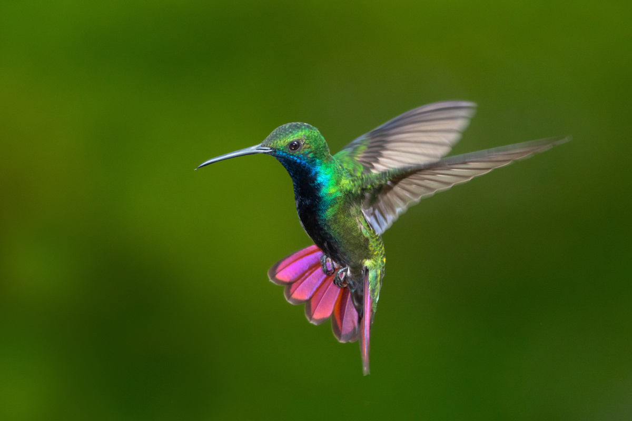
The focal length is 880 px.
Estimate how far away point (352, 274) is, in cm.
28.7
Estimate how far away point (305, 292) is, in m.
0.304
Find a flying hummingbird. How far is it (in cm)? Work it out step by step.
Location: (367, 204)
Edge pixels: (287, 298), (458, 101)
Size in the image = √((458 - 287)² + (298 - 101)²) = 261 px
True size ≈ 8.4 cm
Distance = focal length · true size / size in the image = 880 · 8.4 / 261 = 28.3 cm
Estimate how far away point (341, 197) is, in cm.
26.0
